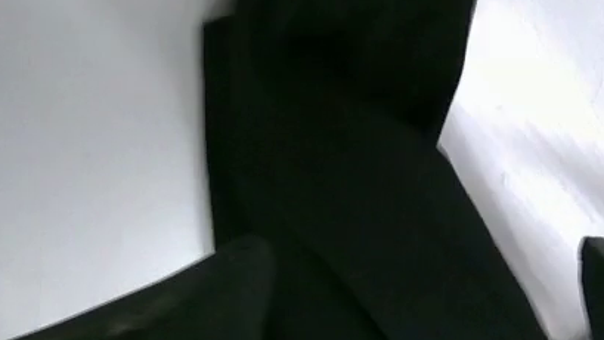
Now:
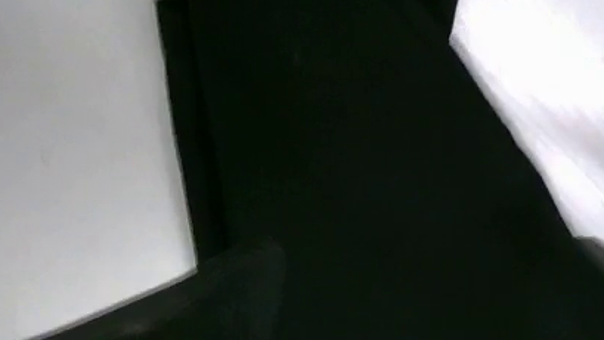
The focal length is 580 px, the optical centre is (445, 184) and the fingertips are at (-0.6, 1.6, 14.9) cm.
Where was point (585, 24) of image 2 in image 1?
[580, 66]
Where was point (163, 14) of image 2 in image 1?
[207, 37]
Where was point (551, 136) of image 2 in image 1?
[547, 166]
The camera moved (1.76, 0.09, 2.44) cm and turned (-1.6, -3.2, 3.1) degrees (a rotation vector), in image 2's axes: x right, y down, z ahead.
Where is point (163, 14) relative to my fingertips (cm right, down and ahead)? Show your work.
Same point in image 1: (207, 37)
Lens distortion: small
Corrected for the turn = (207, 37) rotated by (1.6, 3.2, -3.1) degrees = (235, 35)
Disparity in x = 235 − 163 = 72 px
Pixels from centre = 235 − 445 = -210 px
Depth = (focal length × move right − pixels from centre × move ahead) ÷ disparity = (580 × 1.76 − (-210) × 2.44) ÷ 72 = (1020.8 − (-512.4)) ÷ 72 = 1533.2 ÷ 72 = 21.3 cm
Right of the camera = (x − centre x) × depth ÷ focal length = (163 − 445) × 21.3 ÷ 580 = -10.4 cm
Down from the camera = (y − centre y) × depth ÷ focal length = (14 − 184) × 21.3 ÷ 580 = -6.2 cm
From the fingertips = (right, down, depth) − fingertips = (-10.4, -6.2, 21.3) − (-0.6, 1.6, 14.9) = (-9.8, -7.8, 6.4) cm
Between the fingers? no
